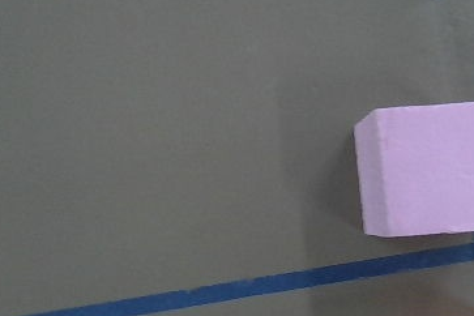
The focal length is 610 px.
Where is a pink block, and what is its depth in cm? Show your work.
Position in the image: (435, 162)
Endpoints: (432, 106), (441, 231)
Apparent span = √((441 − 432)² + (231 − 106)²) = 125 px
Physical span ≈ 5.9 cm
Depth = focal length × physical span ÷ apparent span = 610 × 5.9 ÷ 125 = 28.8 cm
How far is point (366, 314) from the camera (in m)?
0.337
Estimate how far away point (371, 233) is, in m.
0.321
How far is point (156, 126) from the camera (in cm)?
33.5
